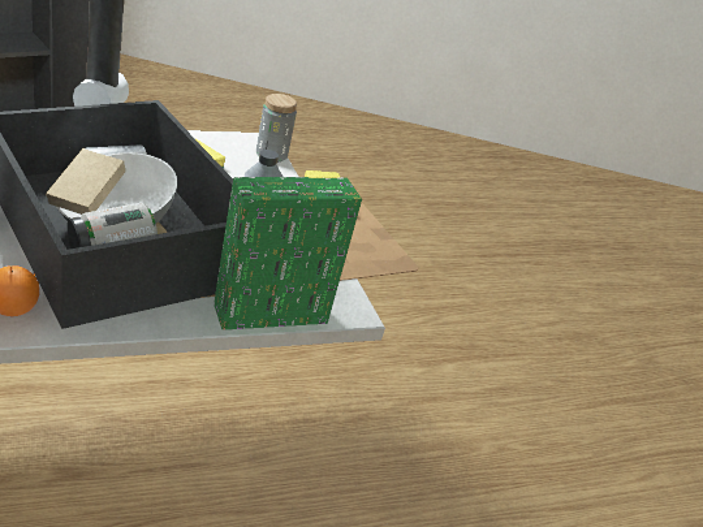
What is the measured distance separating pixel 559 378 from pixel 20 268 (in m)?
1.698

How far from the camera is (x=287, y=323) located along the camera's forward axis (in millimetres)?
1030

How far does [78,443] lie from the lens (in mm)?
1598

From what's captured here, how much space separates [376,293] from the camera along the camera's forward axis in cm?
234.3

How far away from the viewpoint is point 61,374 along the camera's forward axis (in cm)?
174.9

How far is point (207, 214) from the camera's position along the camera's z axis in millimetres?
1166

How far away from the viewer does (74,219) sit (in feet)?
3.029

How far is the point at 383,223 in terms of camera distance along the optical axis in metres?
2.713

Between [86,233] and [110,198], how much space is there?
0.787 ft

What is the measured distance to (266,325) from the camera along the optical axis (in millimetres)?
1019

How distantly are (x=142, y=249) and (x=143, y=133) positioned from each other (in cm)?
42.7

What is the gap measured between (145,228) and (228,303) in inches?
5.98

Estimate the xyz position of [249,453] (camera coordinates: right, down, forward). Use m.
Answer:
(-0.241, 0.449, 1.698)

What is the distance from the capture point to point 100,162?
1.064 metres

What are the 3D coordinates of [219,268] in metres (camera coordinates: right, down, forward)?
(-0.184, 0.007, 0.997)

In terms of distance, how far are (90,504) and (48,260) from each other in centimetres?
78.5

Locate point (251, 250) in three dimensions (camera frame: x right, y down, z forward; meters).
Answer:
(-0.128, -0.017, 0.928)
